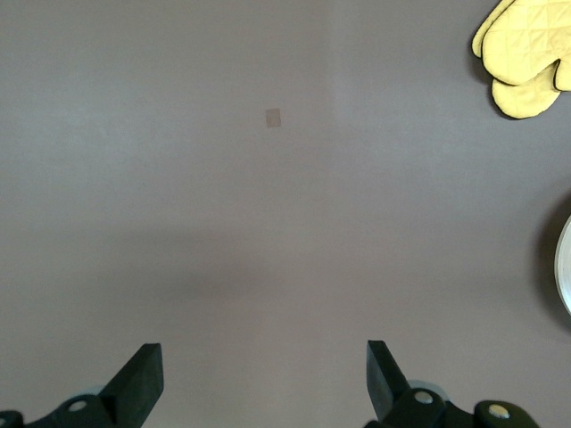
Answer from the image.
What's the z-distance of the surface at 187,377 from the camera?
25.2 inches or so.
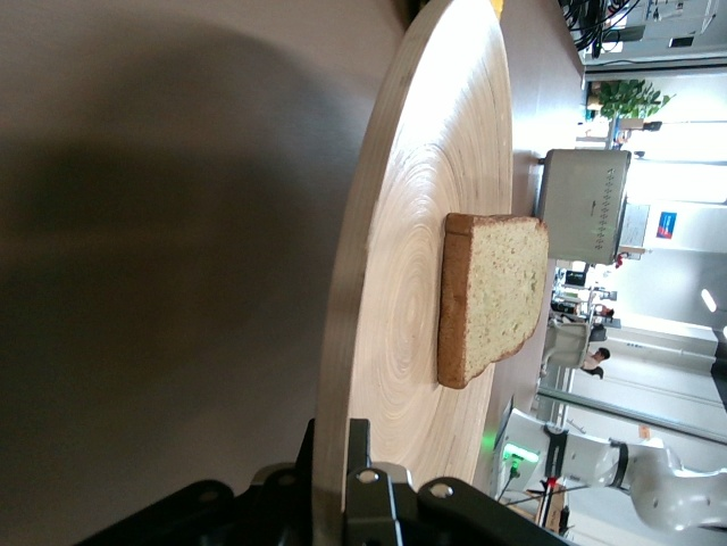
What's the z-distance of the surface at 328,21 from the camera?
10.2 inches or so.
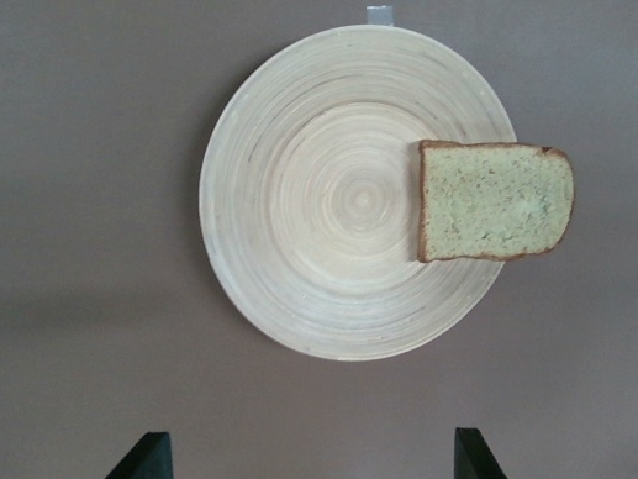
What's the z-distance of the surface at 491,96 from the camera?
16.7 inches or so.
